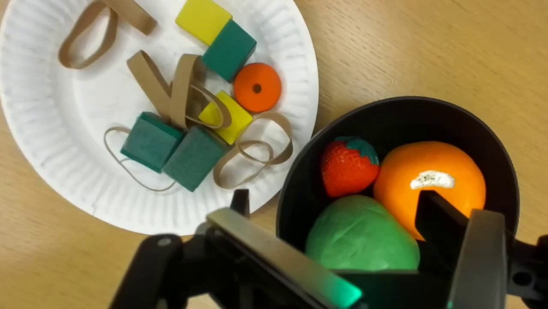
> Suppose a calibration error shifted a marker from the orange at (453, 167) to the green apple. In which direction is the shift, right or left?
Left
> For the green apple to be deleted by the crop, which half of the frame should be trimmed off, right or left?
Right
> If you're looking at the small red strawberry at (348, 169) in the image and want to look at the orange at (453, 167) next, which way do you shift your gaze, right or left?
Right
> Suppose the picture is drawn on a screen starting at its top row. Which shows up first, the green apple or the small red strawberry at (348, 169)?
The small red strawberry
